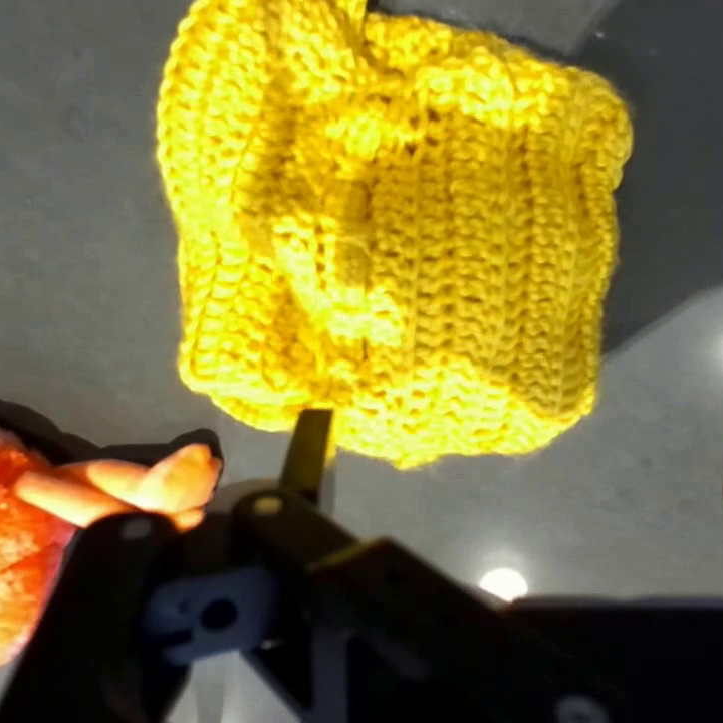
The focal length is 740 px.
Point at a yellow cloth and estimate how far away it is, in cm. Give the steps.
Location: (393, 157)
Edge pixels: (169, 202), (612, 267)
Size in pixels = √((612 - 169)² + (267 - 202)²) = 448 px
Real size ≈ 15.6 cm
Distance = focal length · real size / size in pixels = 740 · 15.6 / 448 = 25.8 cm
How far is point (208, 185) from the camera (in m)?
0.243
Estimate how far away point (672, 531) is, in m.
0.316
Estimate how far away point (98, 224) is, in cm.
31.0
